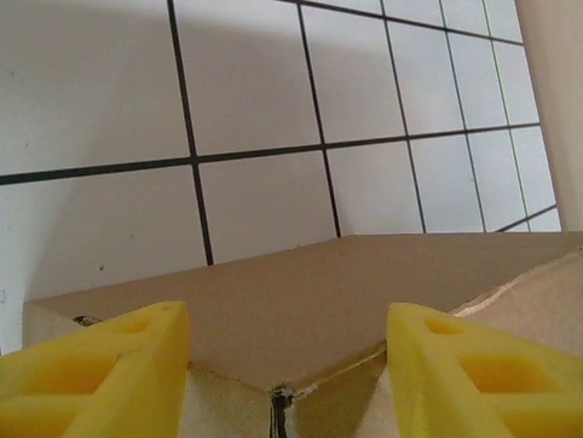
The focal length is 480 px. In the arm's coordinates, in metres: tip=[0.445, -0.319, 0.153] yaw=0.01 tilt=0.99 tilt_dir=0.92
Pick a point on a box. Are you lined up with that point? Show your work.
Box: pixel (289, 323)
Going straight down, the gripper lands at: (70, 302)
Offset right in the image ~ 0.021 m
Offset up in the image ~ -0.002 m
Image right, in the arm's axes = (cos(yaw), sin(yaw)) = (cos(0.01), sin(0.01)) = (1.000, 0.010)
Image up, in the arm's axes = (-sin(yaw), cos(yaw)) = (-0.010, 1.000)
Move = offset right * image right + offset up * image up = 0.021 * (1.000, 0.010) + (-0.002) * (-0.010, 1.000) = (0.021, -0.002) m
Goal = tip + move = (0.445, -0.319) + (0.021, -0.002) = (0.466, -0.321) m
Distance to move = sqrt(0.021**2 + (-0.002)**2) = 0.021 m
Lined up (within 0.02 m)? 0.021 >= 0.02, so no
